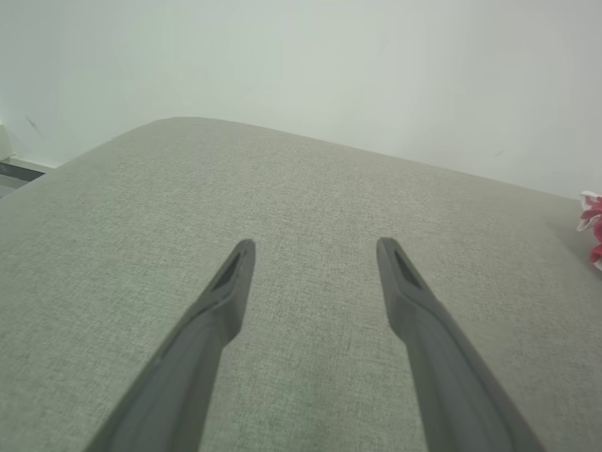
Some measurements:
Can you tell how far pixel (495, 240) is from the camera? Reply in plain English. The distance between the lens and pixel (495, 240) is 277 mm.
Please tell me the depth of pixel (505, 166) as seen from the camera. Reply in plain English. Pixel (505, 166) has a depth from the camera of 585 mm.
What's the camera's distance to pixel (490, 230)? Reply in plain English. Pixel (490, 230) appears at a camera distance of 290 mm.
